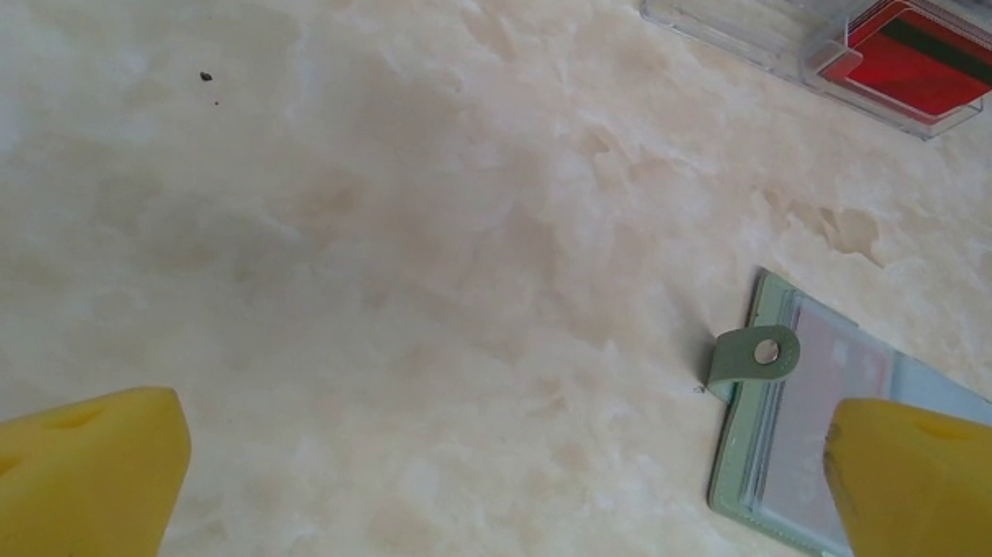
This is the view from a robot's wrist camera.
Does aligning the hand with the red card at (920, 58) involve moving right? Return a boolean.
true
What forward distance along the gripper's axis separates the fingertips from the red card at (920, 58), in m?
roughly 0.250 m
